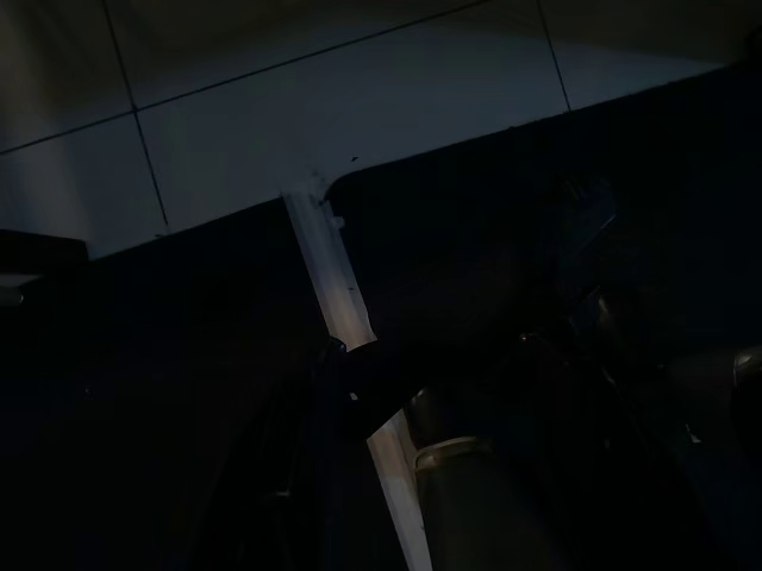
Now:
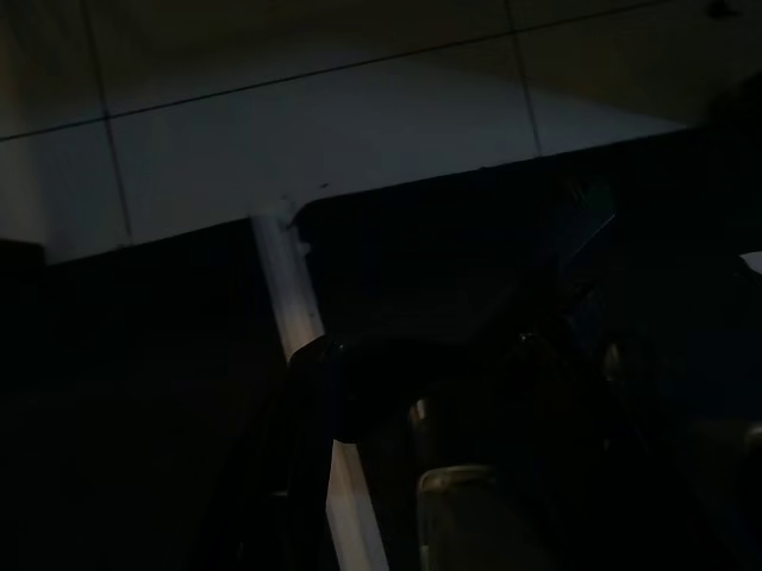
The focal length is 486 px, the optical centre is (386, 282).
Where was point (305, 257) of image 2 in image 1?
[339, 231]
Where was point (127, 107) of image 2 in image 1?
[154, 98]
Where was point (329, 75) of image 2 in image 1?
[349, 48]
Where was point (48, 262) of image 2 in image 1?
[91, 257]
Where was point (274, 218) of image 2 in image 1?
[306, 195]
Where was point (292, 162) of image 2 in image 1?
[319, 138]
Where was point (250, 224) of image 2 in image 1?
[284, 203]
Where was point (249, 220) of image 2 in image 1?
[282, 199]
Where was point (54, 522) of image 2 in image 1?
[120, 507]
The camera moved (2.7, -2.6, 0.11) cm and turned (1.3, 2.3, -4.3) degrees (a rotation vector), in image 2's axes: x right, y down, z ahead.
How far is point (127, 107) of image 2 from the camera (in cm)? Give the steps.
Same point in image 1: (154, 98)
Lens distortion: small
Corrected for the turn = (154, 98) rotated by (-1.3, -2.3, 4.3) degrees = (146, 89)
Disparity in x = 146 − 127 = 19 px
Pixels from centre = 146 − 386 = -240 px
Depth = (focal length × move right − pixels from centre × move ahead) ÷ disparity = (486 × 2.7 − (-240) × 0.11) ÷ 19 = (1312.2 − (-26.4)) ÷ 19 = 1338.6 ÷ 19 = 70.5 cm
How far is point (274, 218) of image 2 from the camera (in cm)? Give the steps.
Same point in image 1: (306, 195)
Lens distortion: small
Corrected for the turn = (306, 195) rotated by (-1.3, -2.3, 4.3) degrees = (293, 199)
Disparity in x = 293 − 274 = 19 px
Pixels from centre = 293 − 386 = -93 px
Depth = (focal length × move right − pixels from centre × move ahead) ÷ disparity = (486 × 2.7 − (-93) × 0.11) ÷ 19 = (1312.2 − (-10.23)) ÷ 19 = 1322.43 ÷ 19 = 69.6 cm
